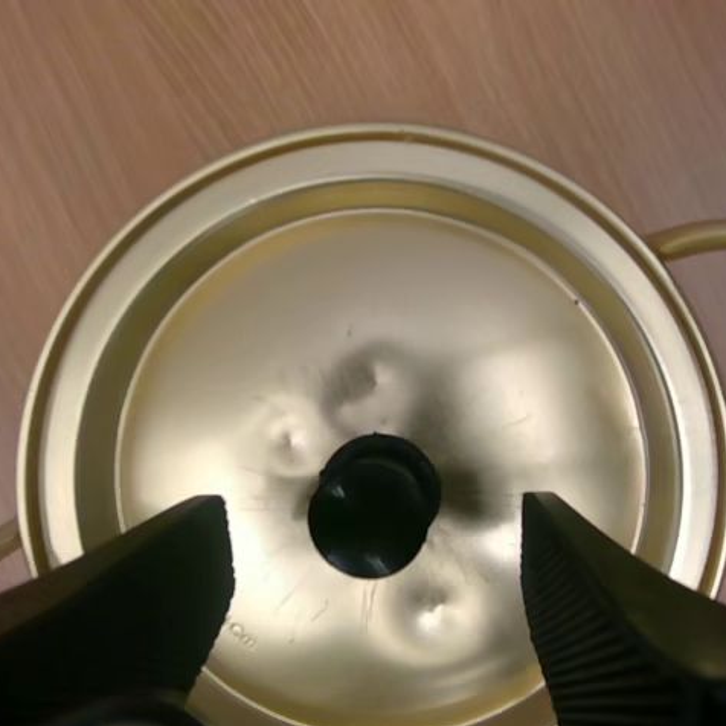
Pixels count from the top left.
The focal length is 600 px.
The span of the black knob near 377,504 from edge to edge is 2.4 centimetres.
